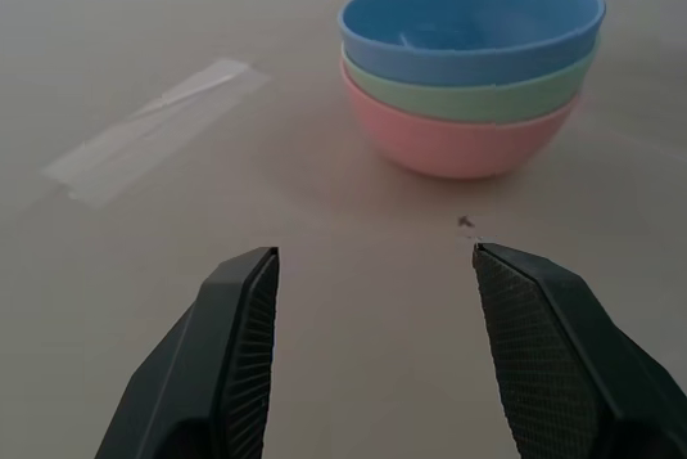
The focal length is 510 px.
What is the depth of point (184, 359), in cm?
6.5
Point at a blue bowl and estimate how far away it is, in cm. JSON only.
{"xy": [469, 28], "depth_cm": 31.9}
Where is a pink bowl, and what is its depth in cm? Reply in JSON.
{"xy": [438, 148], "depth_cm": 26.4}
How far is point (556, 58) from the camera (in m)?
0.230
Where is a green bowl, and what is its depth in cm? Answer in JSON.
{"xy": [529, 99], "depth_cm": 23.9}
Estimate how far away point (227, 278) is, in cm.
7.9
